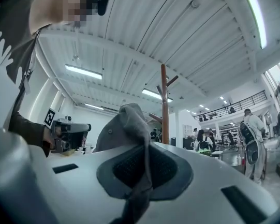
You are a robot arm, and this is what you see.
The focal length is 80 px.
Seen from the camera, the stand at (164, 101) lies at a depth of 0.39 meters.
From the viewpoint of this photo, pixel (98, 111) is 5.34 meters away.
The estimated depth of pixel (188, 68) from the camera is 1.58 meters.
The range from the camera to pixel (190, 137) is 2.86 meters.
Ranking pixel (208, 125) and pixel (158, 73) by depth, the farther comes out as pixel (208, 125).
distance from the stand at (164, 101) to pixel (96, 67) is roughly 2.43 meters
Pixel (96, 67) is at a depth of 1.94 meters.
